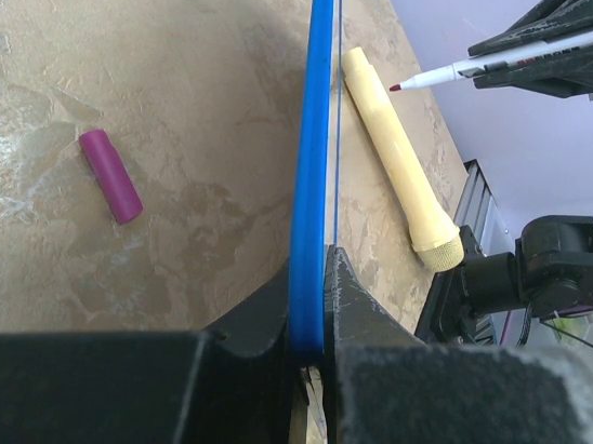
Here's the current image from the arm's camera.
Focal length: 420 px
Prompt: From the image, estimate how long the purple cap @ column 119, row 192 really is. Tell me briefly.
Response: around 0.042 meters

